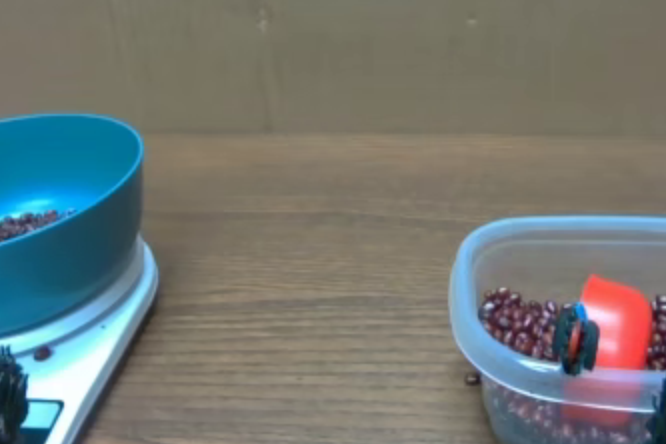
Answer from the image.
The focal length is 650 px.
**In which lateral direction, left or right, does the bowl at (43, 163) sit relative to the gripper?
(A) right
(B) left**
B

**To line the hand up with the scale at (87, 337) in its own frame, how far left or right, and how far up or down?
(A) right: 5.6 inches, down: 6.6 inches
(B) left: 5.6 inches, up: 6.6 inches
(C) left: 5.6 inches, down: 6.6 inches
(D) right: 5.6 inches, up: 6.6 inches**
C

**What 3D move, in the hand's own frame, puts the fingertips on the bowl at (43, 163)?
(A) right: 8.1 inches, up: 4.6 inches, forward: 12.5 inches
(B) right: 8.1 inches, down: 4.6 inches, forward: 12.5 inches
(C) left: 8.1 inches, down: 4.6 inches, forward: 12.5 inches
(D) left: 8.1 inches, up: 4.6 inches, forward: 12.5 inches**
C

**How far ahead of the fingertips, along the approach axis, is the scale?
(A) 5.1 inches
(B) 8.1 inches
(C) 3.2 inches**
B

